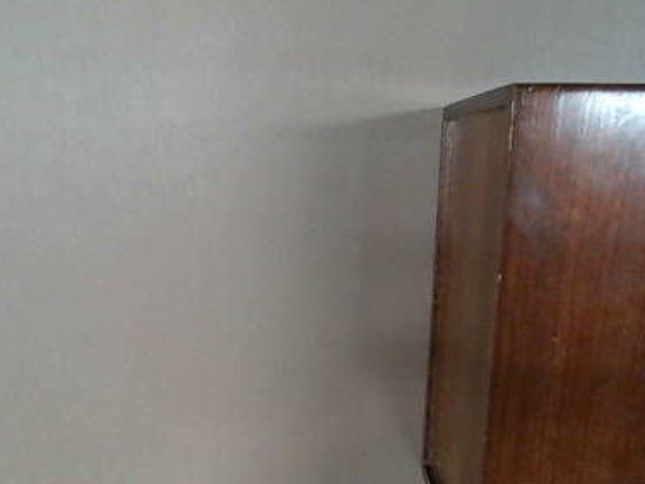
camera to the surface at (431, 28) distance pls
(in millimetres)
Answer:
That's 598 mm.
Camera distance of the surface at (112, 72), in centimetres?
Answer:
That's 59.8 cm.
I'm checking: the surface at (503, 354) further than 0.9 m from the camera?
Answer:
no
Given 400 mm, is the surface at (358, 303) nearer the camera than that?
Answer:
no
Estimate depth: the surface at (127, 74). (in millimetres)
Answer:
599 mm, roughly.
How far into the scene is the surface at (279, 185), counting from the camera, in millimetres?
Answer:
That's 613 mm.
